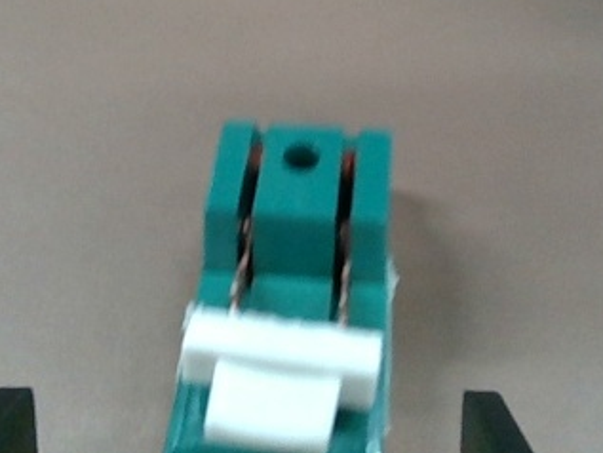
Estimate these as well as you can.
**Question:** Measure the width of the white lever at 280,381 from the image. Use cm.
**Answer:** 2.4 cm

**Question:** How much length does the white lever at 280,381 have in cm?
**Answer:** 3.8 cm

**Question:** How distant is the load switch at 299,193 from the white lever at 280,381 in cm?
**Answer:** 4.3 cm

**Question:** Given the load switch at 299,193 and the white lever at 280,381, return the one closer to the camera.
**Answer:** the white lever

